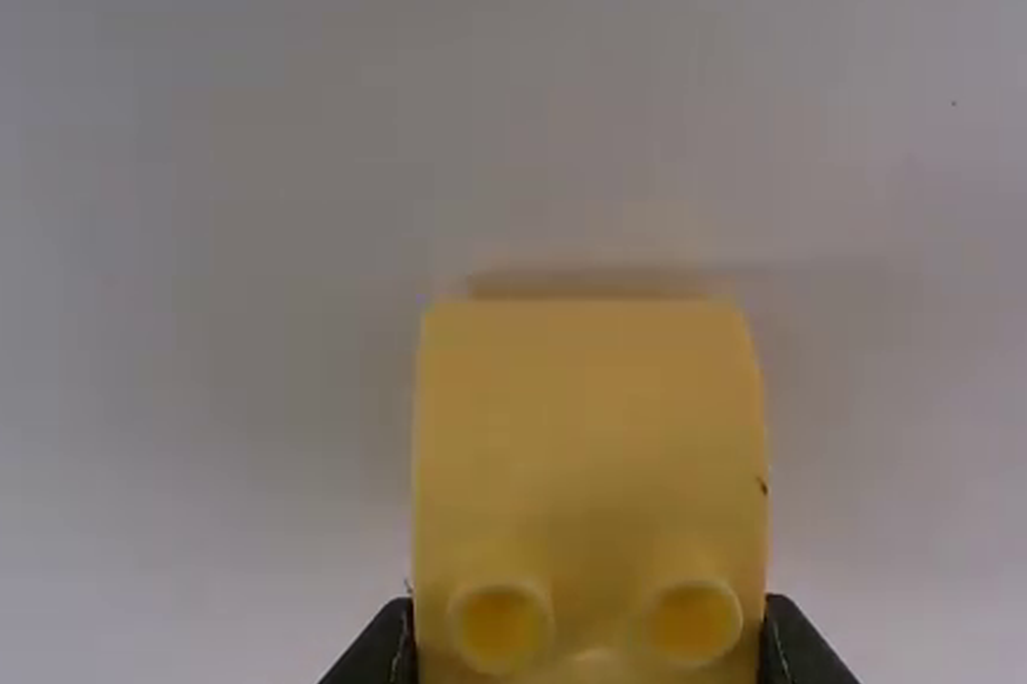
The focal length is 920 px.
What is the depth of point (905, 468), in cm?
12.0
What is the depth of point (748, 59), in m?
0.089
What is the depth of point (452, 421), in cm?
8.2
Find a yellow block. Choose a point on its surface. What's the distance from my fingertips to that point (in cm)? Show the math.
Where the fingertips would meet: at (572, 654), depth ≈ 9.5 cm
Yellow block: at (591, 440), depth ≈ 8.2 cm
Ahead = object depth - fingertip depth = 8.2 - 9.5 = -1.3 cm
Right of the fingertips ≈ 0.2 cm
Down from the fingertips ≈ -2.4 cm
Total distance = sqrt(ahead^2 + right^2 + down^2) = sqrt((-1.3)^2 + 0.2^2 + (-2.4)^2) = 2.7 cm
